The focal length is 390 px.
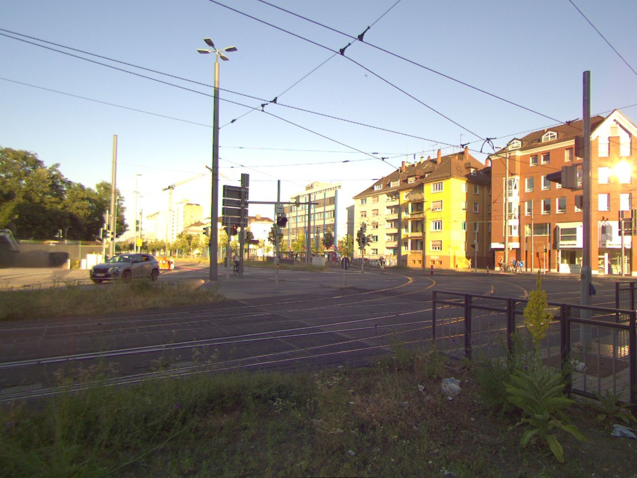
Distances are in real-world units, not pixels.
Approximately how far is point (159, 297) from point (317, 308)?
17.0 feet

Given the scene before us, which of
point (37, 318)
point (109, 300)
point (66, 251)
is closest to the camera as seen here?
point (37, 318)

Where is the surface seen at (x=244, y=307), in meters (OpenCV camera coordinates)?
(-1.91, 1.72, 10.32)

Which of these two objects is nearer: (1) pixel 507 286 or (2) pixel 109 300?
(2) pixel 109 300

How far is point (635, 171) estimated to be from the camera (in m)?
46.6

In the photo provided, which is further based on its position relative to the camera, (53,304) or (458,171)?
(458,171)

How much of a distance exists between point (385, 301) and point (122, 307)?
720cm

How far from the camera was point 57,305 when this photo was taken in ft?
32.4

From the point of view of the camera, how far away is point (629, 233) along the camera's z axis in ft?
152

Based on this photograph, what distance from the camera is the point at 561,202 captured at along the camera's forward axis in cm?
5703

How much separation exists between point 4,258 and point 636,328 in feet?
154

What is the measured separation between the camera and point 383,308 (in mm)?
10408

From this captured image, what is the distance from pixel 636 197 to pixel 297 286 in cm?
5100

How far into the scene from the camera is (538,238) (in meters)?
52.9

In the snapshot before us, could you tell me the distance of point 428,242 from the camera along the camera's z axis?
68.1 m

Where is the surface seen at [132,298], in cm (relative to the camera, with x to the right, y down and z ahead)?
(-540, 167, 1170)

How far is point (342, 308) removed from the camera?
10208mm

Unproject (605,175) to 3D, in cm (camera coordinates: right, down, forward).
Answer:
(3592, -764, 4726)

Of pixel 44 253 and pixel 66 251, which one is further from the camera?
pixel 66 251

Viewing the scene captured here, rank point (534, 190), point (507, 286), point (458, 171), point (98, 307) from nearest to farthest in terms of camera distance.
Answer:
point (98, 307), point (507, 286), point (534, 190), point (458, 171)

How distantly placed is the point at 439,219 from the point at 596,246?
23.2m

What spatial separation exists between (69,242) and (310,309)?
129 feet

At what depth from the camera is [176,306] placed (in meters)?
10.4
